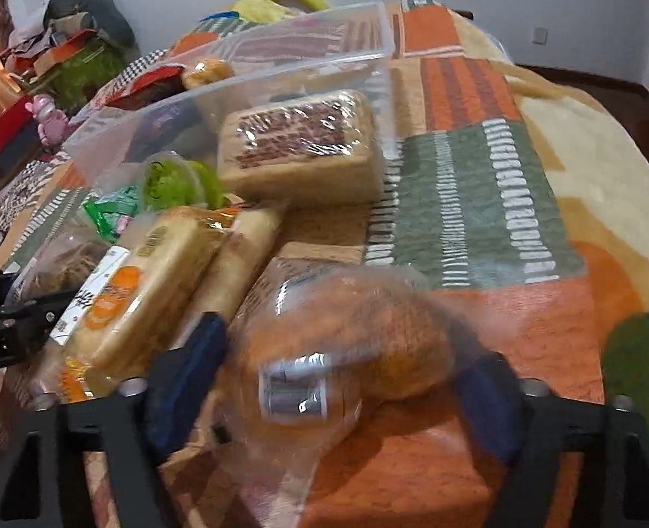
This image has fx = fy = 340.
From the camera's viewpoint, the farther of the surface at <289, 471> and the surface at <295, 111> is the surface at <295, 111>.
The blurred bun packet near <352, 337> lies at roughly 0.092 m from the camera.
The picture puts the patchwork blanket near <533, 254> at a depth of 0.126 m.
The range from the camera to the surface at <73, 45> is 1.055 m.
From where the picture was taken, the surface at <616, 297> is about 0.103 m away.
